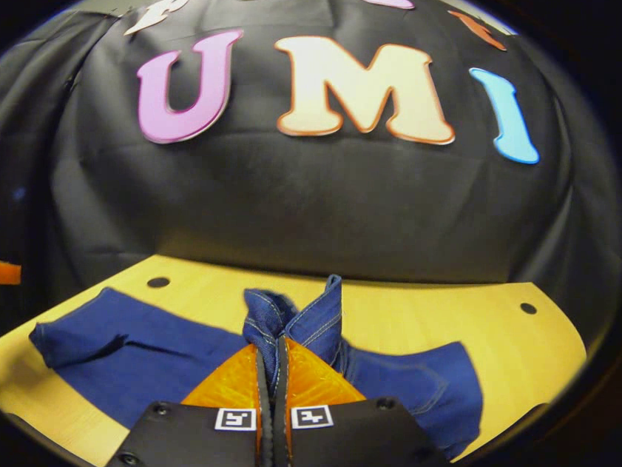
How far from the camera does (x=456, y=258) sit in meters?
0.517

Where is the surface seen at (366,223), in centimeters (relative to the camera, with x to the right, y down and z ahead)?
(12.4, -2.4, 51.7)

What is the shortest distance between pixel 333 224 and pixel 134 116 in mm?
666

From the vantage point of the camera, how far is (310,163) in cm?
48.3

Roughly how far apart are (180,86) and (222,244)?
0.510 metres

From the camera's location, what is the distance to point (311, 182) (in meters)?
0.497

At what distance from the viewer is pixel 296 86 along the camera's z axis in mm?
424

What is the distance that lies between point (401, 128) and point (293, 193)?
29.4 centimetres

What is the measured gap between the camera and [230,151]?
1.598 feet

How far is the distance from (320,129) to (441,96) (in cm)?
32.3

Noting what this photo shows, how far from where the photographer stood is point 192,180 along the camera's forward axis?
20.57 inches

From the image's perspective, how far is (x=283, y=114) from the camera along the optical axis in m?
0.449

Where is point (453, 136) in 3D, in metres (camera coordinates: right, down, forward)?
(0.336, -0.247, 0.427)

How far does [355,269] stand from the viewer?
1.871ft

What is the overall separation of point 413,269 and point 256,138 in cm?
50.7

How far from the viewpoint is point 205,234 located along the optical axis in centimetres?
57.8

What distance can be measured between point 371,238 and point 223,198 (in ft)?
1.190

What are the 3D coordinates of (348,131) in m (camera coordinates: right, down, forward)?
(0.086, -0.241, 0.451)
